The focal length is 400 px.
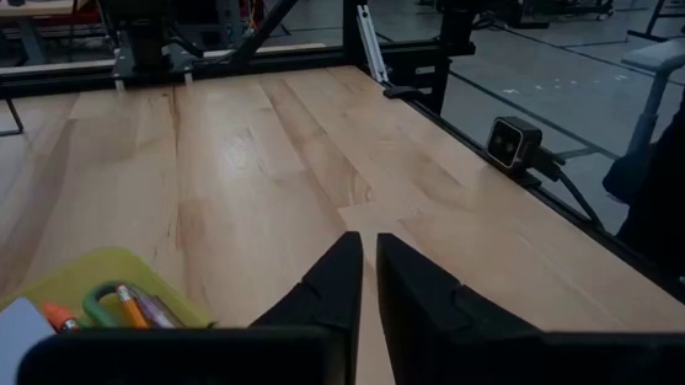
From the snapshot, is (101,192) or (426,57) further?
(426,57)

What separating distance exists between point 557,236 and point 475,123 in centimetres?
234.4

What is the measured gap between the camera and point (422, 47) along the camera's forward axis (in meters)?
0.844

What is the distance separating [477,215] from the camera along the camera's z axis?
383 mm

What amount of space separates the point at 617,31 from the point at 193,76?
221.05 inches

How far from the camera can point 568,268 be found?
1.072 feet

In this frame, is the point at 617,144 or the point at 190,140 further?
the point at 617,144

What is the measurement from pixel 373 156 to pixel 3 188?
1.310ft

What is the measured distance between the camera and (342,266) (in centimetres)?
8.3

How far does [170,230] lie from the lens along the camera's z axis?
0.359 metres

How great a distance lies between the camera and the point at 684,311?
0.292 m

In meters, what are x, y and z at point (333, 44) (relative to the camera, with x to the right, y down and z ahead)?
(-0.019, -0.315, 0.844)

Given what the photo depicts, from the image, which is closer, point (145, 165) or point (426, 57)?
point (145, 165)

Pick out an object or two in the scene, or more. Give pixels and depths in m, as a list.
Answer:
- green scissors handle [103, 303]: 0.267 m

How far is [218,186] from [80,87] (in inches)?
16.62

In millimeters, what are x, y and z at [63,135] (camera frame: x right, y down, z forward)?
(-365, -74, 511)

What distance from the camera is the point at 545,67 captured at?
359.8 cm

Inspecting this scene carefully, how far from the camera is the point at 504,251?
0.342 metres
